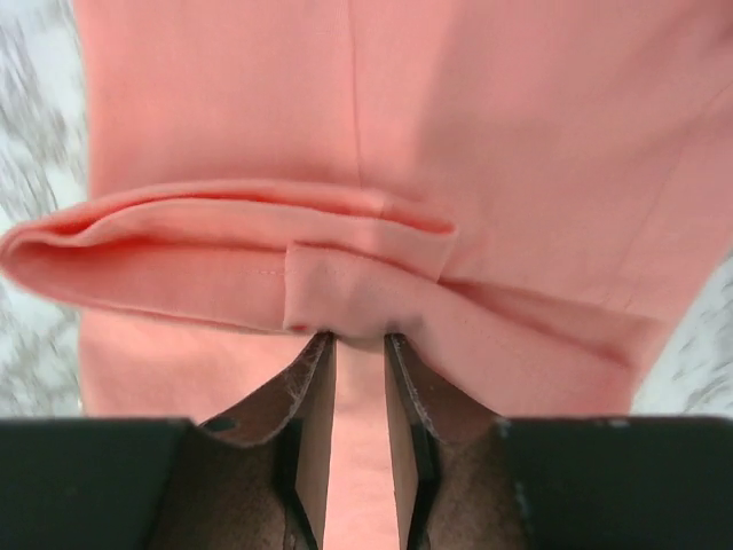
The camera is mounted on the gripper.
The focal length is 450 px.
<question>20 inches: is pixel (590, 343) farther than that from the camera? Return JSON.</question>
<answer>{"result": false}</answer>
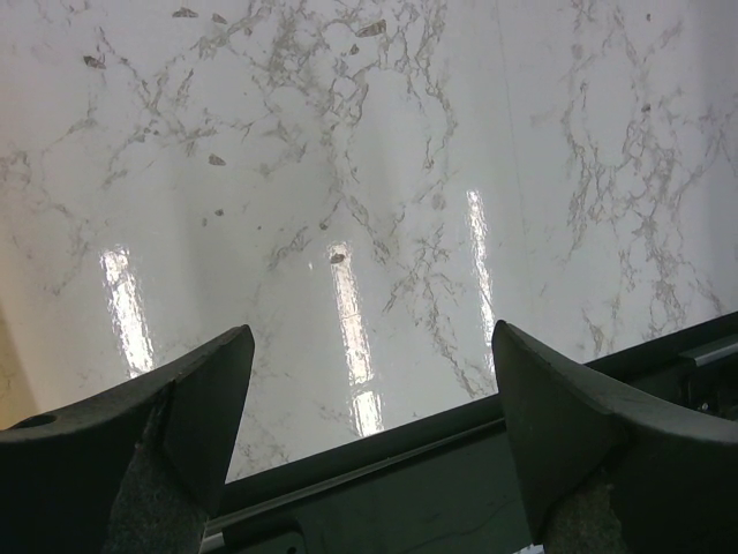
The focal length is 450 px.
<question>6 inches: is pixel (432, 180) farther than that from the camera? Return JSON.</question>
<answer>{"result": true}</answer>
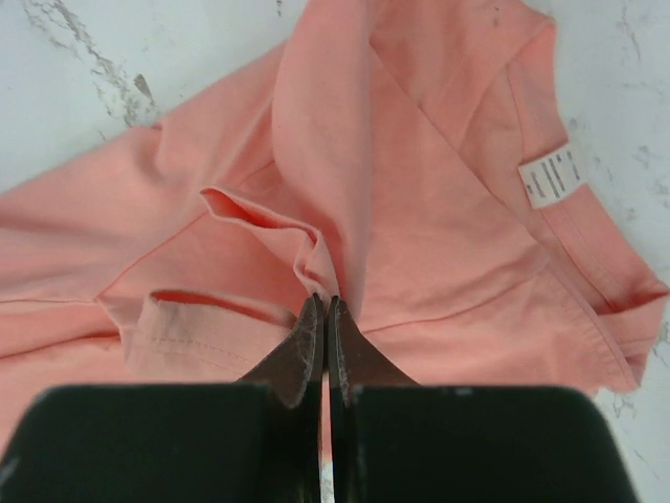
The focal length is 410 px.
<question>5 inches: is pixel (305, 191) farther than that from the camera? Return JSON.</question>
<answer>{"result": true}</answer>
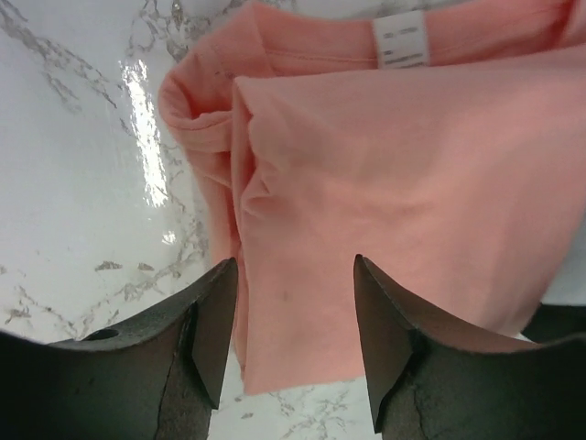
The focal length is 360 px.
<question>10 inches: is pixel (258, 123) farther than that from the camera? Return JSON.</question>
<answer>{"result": false}</answer>
